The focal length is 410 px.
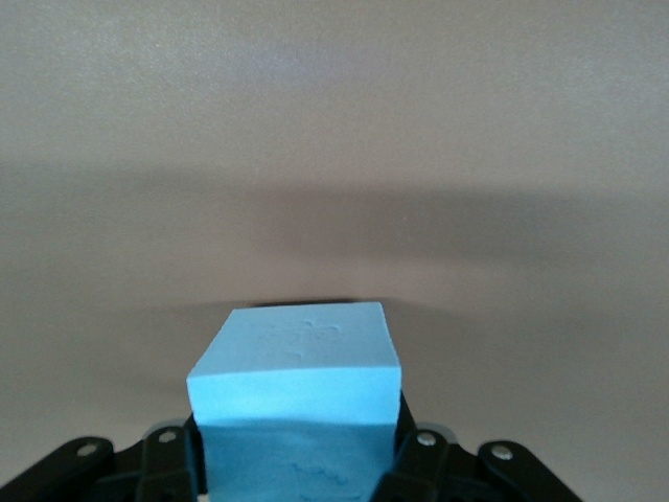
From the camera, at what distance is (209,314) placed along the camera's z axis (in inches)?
7.02

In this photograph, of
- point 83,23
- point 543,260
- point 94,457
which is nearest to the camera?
point 94,457

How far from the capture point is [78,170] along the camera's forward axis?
16.1 centimetres

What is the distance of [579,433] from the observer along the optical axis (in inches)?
7.82

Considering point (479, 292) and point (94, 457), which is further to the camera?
point (479, 292)

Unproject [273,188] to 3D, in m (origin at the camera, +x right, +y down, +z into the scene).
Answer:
(-0.026, -0.026, 0.164)

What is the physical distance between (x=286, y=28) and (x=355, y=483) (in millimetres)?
157

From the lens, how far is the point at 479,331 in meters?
0.183

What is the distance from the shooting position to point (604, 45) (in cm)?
15.2

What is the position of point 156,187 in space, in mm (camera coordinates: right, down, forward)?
(-73, -26, 163)

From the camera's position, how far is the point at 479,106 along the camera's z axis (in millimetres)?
157

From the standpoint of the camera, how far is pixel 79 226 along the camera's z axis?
167 millimetres

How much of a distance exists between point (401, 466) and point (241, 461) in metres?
0.049

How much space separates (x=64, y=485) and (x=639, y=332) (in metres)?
0.223

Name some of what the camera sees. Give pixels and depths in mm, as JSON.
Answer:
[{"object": "small matte sky-blue cube", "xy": [299, 408], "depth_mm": 117}]

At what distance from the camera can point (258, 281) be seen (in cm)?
17.5

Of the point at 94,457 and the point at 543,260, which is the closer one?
the point at 94,457

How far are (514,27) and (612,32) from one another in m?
0.037
